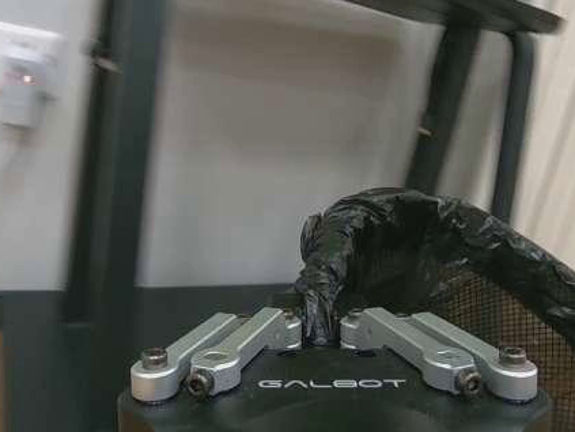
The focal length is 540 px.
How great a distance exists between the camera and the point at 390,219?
275 millimetres

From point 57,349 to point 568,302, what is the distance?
0.56m

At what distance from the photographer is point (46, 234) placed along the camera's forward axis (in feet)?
2.52

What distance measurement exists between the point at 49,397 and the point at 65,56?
1.375ft

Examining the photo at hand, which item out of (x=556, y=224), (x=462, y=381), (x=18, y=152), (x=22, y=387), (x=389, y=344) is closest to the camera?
(x=462, y=381)

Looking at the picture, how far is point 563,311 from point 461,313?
0.05m

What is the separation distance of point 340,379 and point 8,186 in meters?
0.69

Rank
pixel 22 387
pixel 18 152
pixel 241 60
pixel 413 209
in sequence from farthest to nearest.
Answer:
1. pixel 241 60
2. pixel 18 152
3. pixel 22 387
4. pixel 413 209

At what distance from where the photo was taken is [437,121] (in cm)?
84.1

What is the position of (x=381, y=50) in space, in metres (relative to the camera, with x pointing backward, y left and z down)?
(-0.885, -0.158, -0.279)

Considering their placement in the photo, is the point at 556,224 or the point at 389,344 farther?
the point at 556,224

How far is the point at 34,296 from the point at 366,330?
655 mm

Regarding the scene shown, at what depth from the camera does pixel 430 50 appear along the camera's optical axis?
92.7cm

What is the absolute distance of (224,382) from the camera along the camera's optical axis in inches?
5.95

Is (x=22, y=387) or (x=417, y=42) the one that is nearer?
(x=22, y=387)

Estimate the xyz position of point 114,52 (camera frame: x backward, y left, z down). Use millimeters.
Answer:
(-470, 155, -147)

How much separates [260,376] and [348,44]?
2.543 ft

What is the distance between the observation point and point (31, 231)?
759 millimetres

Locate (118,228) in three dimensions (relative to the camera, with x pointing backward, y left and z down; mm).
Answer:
(-491, 154, 11)

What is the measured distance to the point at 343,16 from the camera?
83.3 cm

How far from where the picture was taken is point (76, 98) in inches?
28.09

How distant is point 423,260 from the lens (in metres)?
0.29

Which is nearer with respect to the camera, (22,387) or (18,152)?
(22,387)
